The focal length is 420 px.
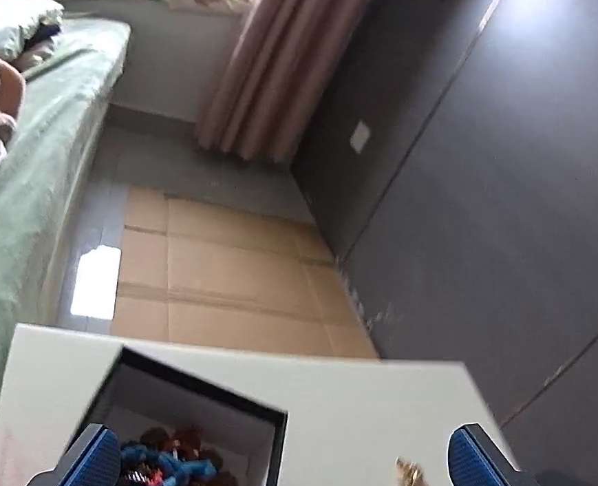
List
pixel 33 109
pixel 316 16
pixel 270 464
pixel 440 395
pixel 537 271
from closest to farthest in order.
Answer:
pixel 270 464 → pixel 440 395 → pixel 33 109 → pixel 537 271 → pixel 316 16

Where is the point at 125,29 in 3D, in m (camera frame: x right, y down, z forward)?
(-0.551, -0.726, 1.188)

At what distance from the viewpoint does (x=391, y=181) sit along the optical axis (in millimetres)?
1203

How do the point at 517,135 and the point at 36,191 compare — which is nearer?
the point at 36,191

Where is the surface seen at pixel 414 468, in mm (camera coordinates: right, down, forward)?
(93, 172, 288)

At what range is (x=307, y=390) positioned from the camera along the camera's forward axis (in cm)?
32.1

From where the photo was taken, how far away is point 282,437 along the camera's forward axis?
8.39 inches

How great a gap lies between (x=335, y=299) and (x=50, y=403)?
1.05 metres

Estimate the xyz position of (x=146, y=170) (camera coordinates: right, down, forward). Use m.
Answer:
(-0.521, -0.262, 1.386)

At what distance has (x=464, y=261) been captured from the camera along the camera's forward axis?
2.945ft

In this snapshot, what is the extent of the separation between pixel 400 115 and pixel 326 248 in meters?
0.51

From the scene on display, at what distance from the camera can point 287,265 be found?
1267 mm

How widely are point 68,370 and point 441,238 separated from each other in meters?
0.89

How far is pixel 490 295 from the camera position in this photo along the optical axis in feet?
2.66

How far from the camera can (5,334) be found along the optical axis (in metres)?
0.24

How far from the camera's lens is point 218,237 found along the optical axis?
48.82 inches

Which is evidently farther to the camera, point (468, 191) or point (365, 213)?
point (365, 213)

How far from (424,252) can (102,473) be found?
3.309 feet

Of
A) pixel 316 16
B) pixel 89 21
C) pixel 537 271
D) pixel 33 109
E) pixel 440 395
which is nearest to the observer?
pixel 440 395

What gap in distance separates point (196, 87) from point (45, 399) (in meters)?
1.56

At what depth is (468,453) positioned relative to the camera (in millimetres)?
90

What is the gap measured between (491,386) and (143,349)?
71.3cm
